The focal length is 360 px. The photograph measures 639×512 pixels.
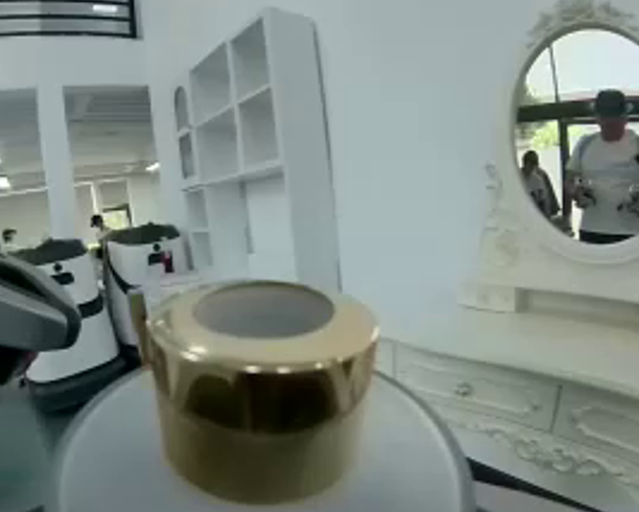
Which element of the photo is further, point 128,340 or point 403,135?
point 128,340

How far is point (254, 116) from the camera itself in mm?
1686

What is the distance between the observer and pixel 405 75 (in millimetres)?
1270

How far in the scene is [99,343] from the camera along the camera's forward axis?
86.66 inches

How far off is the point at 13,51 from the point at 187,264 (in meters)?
2.526

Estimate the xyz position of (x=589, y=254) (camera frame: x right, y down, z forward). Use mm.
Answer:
(711, -21, 865)

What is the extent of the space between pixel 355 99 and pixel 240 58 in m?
0.595

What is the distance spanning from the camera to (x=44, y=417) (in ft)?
6.168

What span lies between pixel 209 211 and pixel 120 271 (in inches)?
37.40

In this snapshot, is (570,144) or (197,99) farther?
(197,99)

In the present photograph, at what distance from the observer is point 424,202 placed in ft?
4.326

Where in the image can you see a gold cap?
(262, 381)

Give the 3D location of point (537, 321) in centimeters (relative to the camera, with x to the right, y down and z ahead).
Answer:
(59.3, 16.3, 91.5)

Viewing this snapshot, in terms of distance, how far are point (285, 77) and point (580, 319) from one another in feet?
4.380

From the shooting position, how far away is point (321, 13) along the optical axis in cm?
149.4

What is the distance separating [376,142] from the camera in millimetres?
1428

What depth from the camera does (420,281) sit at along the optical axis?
138.3 cm

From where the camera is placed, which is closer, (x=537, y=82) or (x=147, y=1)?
(x=537, y=82)
